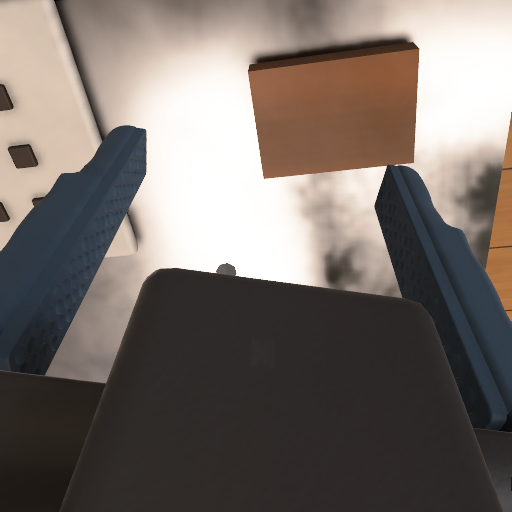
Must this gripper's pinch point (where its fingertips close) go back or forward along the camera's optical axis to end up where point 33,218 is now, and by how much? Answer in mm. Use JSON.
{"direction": "back", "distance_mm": 57}

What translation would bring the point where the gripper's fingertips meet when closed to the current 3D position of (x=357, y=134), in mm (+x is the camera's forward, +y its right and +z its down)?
(50, 42, -24)

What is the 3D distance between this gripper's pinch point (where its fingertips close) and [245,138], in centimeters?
7.2

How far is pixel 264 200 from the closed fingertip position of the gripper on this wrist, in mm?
86

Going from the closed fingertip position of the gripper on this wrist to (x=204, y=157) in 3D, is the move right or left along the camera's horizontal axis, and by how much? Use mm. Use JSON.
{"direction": "left", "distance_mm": 29}

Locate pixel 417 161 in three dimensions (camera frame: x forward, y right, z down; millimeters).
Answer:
(235, 79, -46)

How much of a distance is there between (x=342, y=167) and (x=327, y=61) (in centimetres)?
4.8

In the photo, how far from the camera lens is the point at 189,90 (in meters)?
0.22

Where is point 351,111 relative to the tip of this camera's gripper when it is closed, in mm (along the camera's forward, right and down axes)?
(44, 39, -33)

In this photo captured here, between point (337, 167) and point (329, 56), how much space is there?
0.05 meters

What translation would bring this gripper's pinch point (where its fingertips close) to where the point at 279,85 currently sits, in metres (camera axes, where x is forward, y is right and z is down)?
(0.039, 0.007, -0.043)

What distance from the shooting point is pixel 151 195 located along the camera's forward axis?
25.3 cm

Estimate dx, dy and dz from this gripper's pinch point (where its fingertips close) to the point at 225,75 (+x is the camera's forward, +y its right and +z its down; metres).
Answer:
(0.050, -0.017, -0.051)

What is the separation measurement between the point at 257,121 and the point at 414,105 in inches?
2.68

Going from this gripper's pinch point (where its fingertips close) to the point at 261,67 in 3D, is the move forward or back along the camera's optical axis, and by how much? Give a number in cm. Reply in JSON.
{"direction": "forward", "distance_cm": 3.9}

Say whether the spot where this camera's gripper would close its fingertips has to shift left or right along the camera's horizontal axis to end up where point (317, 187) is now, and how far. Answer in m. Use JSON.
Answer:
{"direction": "right", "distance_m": 0.028}

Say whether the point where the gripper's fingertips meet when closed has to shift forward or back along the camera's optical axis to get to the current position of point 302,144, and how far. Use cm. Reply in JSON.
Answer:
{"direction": "forward", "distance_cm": 5.4}

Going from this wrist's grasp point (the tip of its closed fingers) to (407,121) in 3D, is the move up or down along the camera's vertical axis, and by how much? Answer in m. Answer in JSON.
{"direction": "up", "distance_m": 0.029}

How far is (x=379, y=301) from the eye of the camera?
0.167 feet

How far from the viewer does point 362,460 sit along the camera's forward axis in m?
0.04
